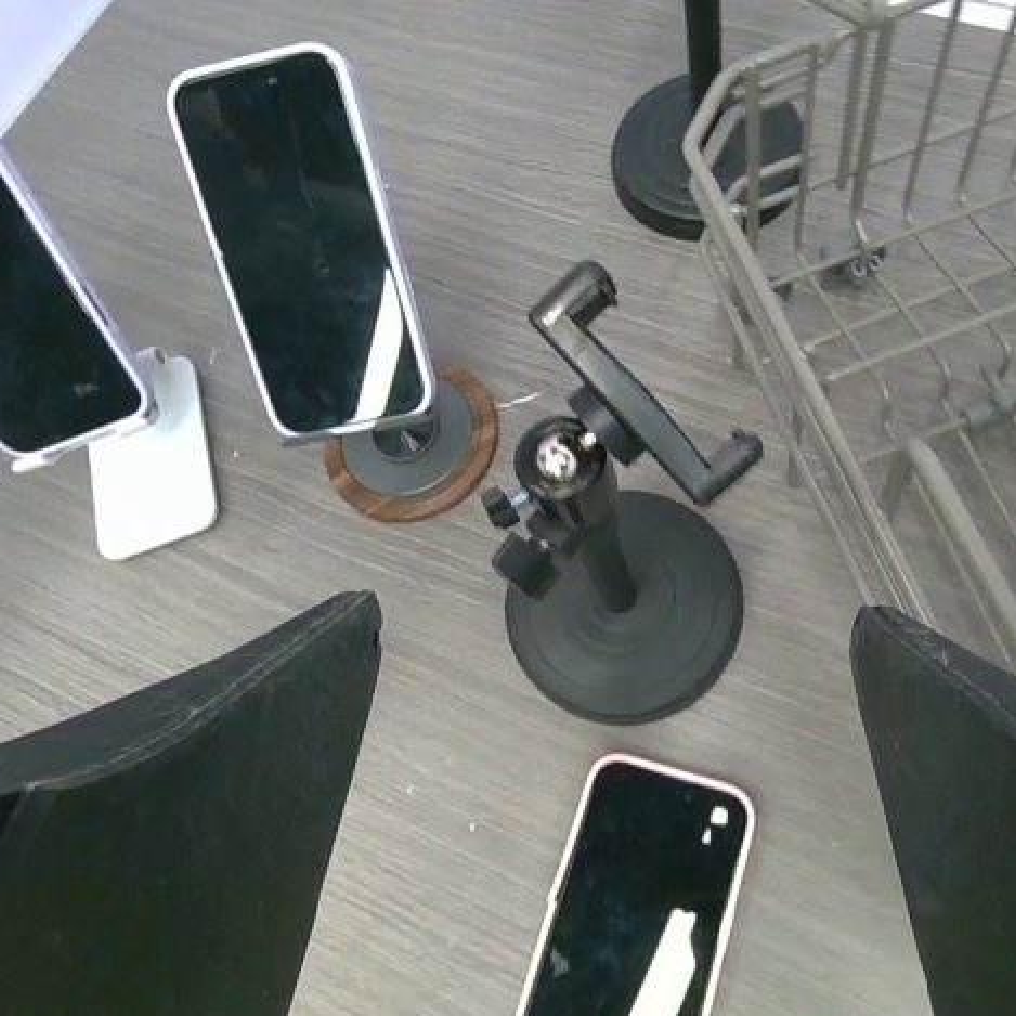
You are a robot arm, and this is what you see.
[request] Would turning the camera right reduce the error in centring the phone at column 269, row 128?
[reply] no
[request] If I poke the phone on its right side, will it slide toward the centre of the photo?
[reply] no
